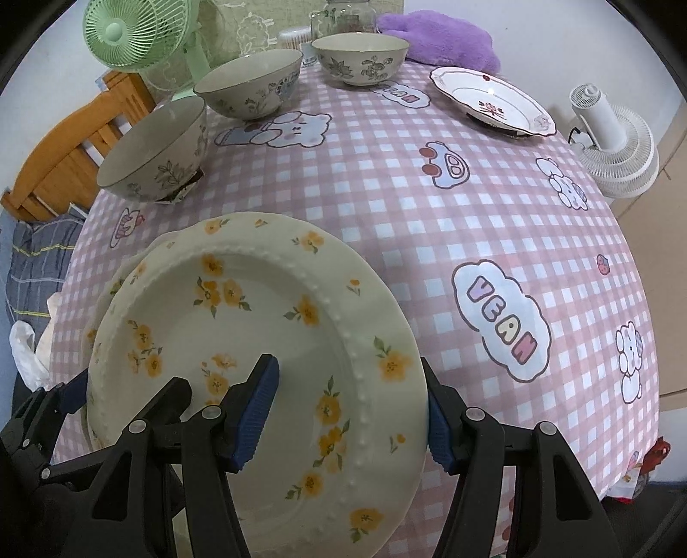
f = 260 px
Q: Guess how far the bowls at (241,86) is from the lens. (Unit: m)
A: About 0.176m from the camera.
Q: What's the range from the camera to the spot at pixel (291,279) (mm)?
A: 117mm or so.
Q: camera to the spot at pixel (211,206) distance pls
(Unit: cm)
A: Looks like 20.5cm.
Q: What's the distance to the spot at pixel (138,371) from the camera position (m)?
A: Around 0.128m.
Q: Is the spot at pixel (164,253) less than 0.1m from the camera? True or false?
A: false
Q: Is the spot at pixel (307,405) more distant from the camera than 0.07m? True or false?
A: true
